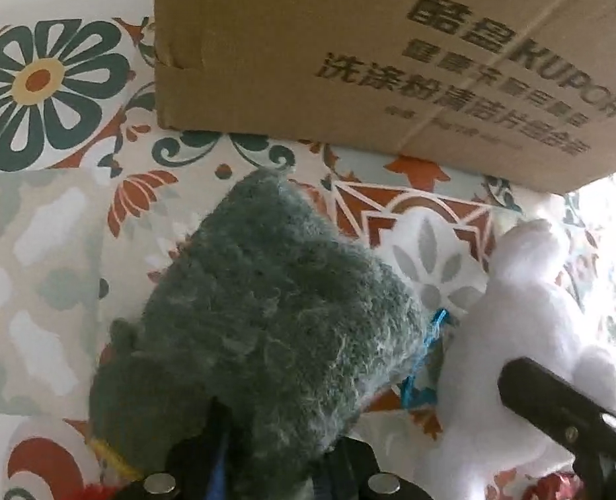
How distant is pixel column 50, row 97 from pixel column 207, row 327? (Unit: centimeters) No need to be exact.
The estimated distance from pixel column 50, row 97 to pixel column 207, row 327 is 14 cm.
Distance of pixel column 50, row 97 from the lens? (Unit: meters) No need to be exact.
The depth of pixel column 50, row 97 is 0.15 m.
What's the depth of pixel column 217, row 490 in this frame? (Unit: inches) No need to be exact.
In camera coordinates, pixel column 217, row 490 has a depth of 3 in.
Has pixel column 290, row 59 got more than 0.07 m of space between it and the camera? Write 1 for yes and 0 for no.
1
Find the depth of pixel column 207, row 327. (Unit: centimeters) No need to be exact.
The estimated depth of pixel column 207, row 327 from the camera is 10 cm.
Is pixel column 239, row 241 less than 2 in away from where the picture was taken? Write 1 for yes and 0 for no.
0
